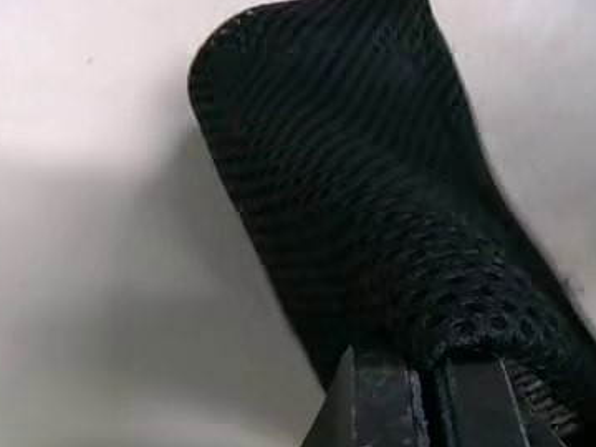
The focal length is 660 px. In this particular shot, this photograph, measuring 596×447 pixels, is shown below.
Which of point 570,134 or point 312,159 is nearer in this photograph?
point 312,159

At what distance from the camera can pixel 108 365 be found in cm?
18.8

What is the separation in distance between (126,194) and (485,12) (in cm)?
13.8

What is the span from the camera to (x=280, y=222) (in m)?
0.141

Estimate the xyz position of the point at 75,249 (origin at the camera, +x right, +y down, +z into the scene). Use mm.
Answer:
(-66, 8, 200)

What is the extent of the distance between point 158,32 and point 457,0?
0.103 metres

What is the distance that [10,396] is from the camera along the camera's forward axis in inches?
7.27

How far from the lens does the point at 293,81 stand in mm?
169

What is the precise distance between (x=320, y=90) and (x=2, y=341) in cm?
11.5

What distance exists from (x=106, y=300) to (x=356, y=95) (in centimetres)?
9.4

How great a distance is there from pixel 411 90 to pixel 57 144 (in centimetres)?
11.2

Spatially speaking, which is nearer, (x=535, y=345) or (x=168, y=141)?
(x=535, y=345)

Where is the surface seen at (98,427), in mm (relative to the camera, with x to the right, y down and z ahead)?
(-56, 57, 181)

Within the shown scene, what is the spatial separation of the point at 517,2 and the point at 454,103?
7.8 cm

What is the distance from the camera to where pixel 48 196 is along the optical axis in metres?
0.206

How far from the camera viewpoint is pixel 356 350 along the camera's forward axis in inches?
3.17

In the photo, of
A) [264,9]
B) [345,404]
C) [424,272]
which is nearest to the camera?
[345,404]

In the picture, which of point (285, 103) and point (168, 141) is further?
point (168, 141)

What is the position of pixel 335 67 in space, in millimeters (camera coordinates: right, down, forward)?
(10, -40, 171)

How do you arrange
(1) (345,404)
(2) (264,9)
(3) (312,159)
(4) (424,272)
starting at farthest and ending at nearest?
(2) (264,9) → (3) (312,159) → (4) (424,272) → (1) (345,404)

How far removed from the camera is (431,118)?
0.563 ft

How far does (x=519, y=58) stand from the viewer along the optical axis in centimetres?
22.8

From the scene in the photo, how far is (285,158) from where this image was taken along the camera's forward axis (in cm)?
14.9
